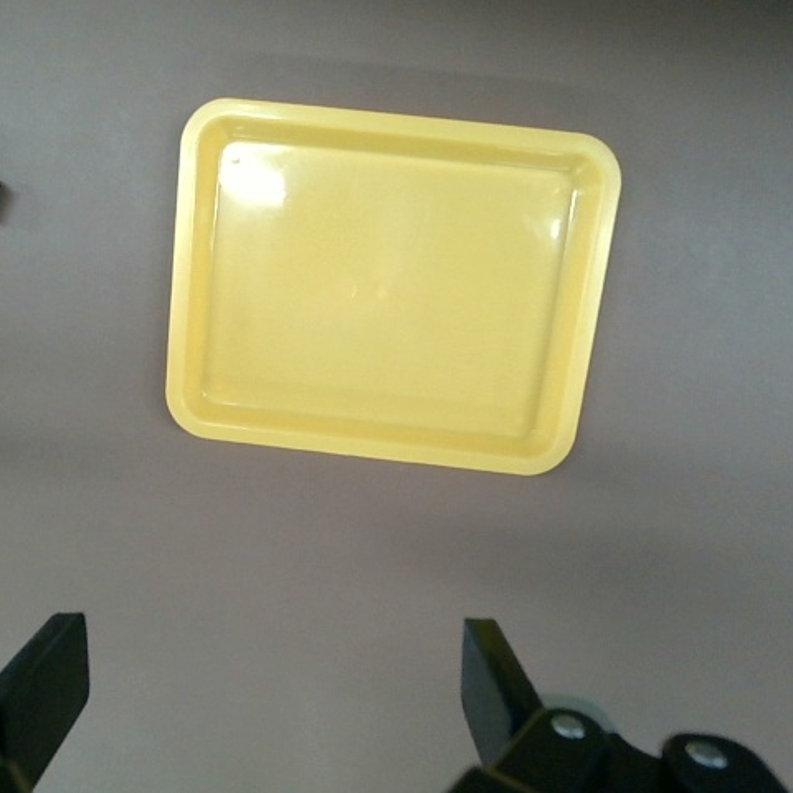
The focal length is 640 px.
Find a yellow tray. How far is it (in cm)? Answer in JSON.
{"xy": [394, 281], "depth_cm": 52.4}
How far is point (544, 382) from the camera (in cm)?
53.2
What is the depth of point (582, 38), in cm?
48.2
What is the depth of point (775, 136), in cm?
48.7
